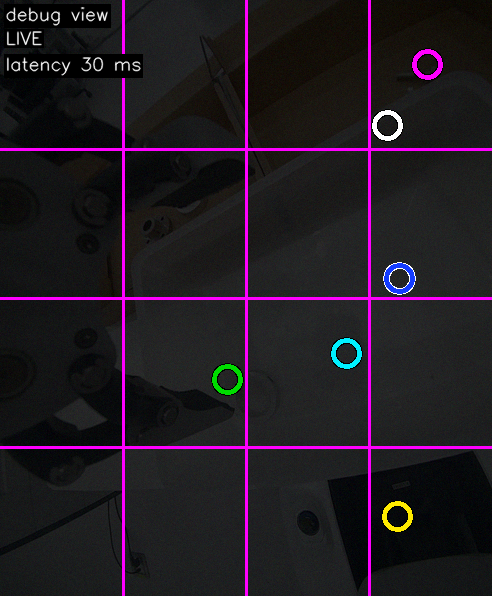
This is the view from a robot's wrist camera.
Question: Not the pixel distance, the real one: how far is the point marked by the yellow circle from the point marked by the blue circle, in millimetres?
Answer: 638 mm

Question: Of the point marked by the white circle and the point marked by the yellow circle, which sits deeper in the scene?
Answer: The point marked by the yellow circle

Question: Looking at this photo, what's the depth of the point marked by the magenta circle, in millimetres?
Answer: 224 mm

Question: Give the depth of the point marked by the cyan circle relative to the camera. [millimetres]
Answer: 206 mm

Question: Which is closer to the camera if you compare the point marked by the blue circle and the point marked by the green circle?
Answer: The point marked by the blue circle

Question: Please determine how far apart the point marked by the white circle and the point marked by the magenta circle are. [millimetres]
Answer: 202 mm

